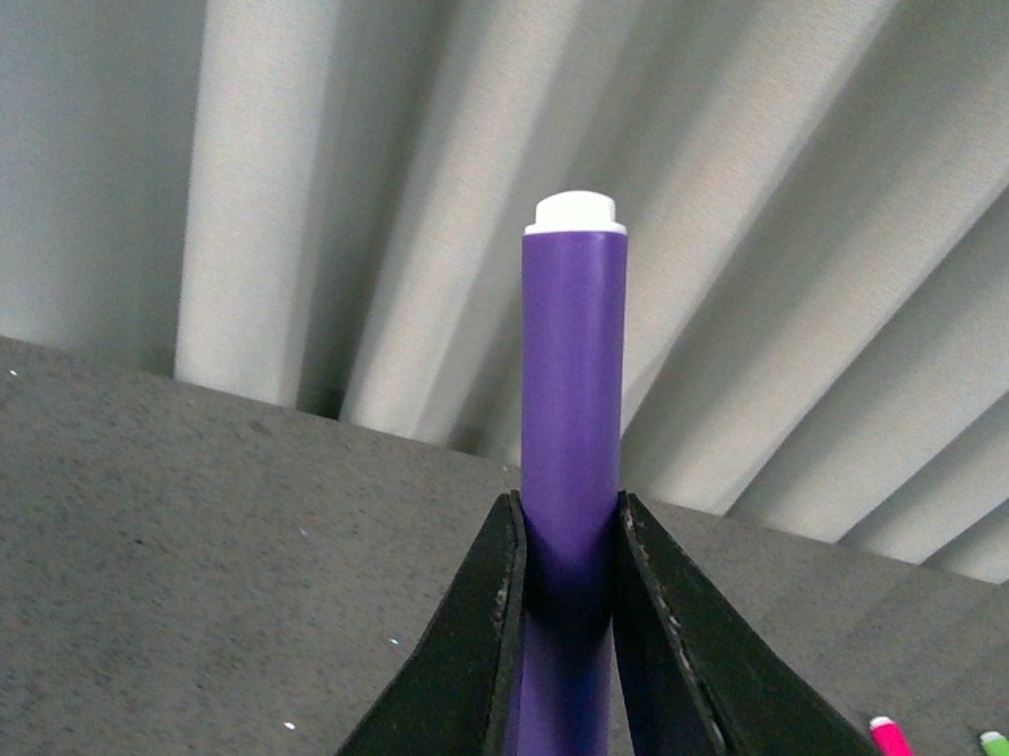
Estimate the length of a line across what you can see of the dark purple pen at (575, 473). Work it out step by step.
Physical size ≈ 1.4 cm
Edge pixels: (522, 473), (618, 473)
Size in the image = 618 − 522 = 96 px
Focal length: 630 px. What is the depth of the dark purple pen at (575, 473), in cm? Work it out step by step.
Distance from the camera = focal length × physical size ÷ size in the image = 630 × 1.4 ÷ 96 = 9.2 cm
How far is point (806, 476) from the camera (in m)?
0.53
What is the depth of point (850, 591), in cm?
51.5
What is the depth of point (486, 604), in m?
0.07
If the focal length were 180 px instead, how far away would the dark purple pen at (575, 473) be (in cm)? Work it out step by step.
Distance from the camera = focal length × physical size ÷ size in the image = 180 × 1.4 ÷ 96 = 2.6 cm
